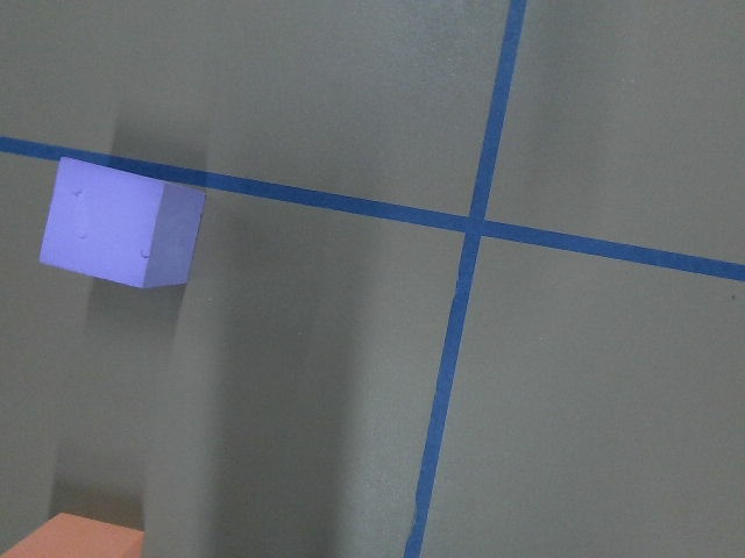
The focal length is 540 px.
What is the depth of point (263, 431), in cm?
35.3
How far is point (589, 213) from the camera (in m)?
0.336
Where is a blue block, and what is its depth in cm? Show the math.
Pixel: (122, 227)
Opposite edges: (109, 279), (134, 175)
Apparent span = √((134 − 109)² + (279 − 175)²) = 107 px
Actual span ≈ 5.9 cm
Distance from the camera = focal length × actual span / apparent span = 540 × 5.9 / 107 = 29.8 cm
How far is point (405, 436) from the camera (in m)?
0.348
